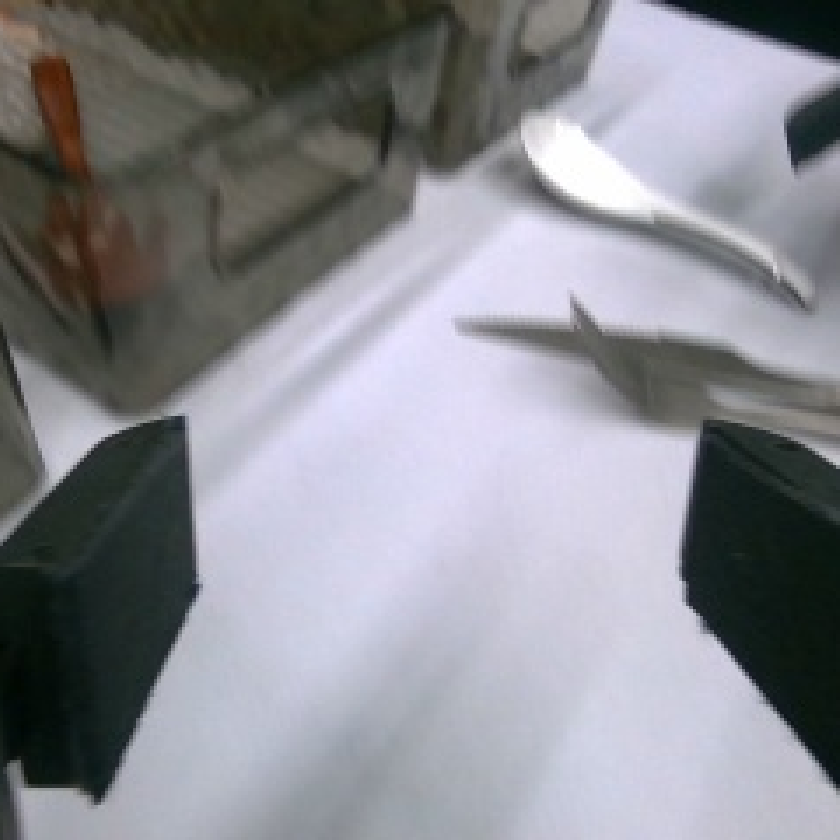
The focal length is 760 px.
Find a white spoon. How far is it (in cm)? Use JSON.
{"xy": [589, 180], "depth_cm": 30.8}
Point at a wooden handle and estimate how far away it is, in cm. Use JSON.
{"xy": [50, 75], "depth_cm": 31.0}
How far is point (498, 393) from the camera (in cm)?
23.9
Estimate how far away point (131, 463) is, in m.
0.085
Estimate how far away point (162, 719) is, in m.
0.164
